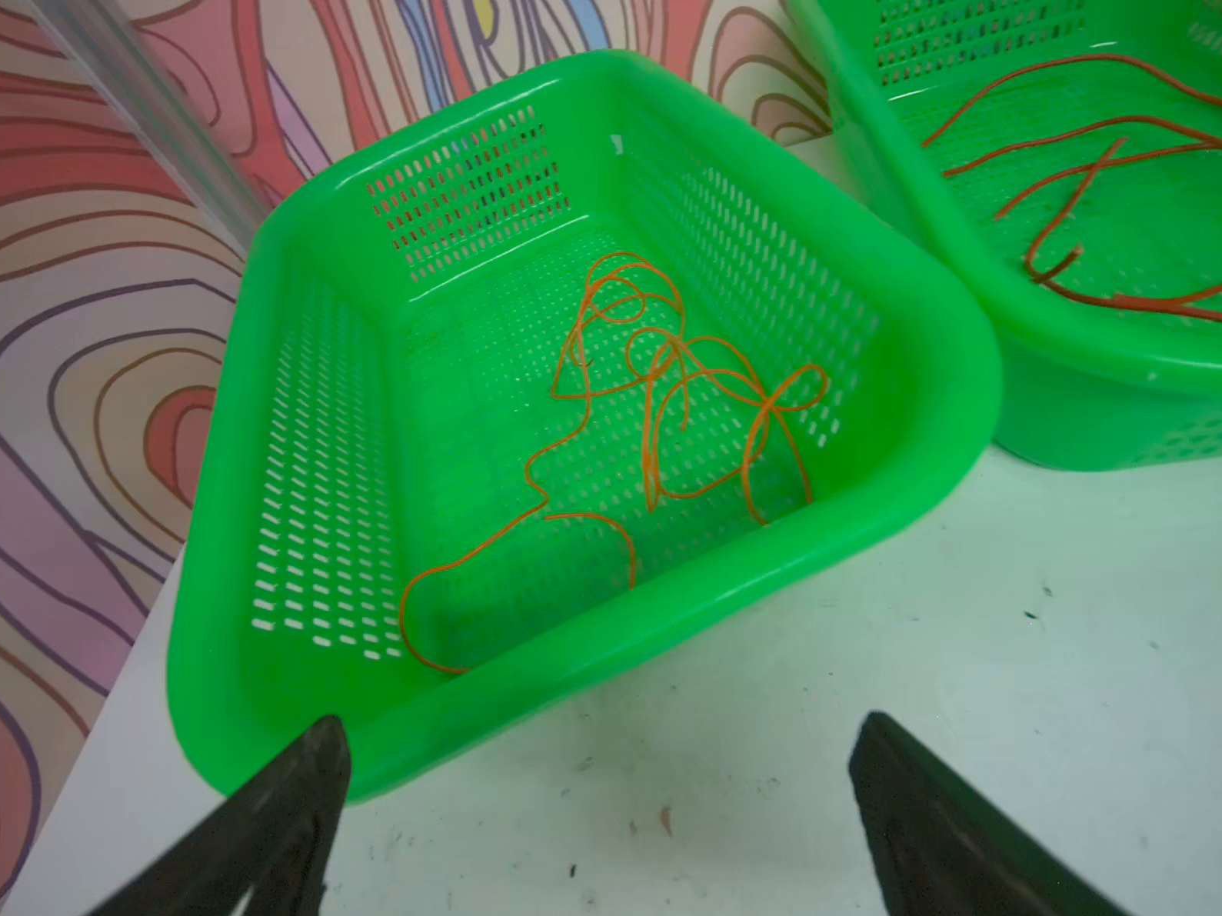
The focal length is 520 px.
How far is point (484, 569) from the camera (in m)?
0.254
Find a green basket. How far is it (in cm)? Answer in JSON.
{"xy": [419, 264], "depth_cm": 38.8}
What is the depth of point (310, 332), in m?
0.296
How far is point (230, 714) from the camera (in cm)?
14.3
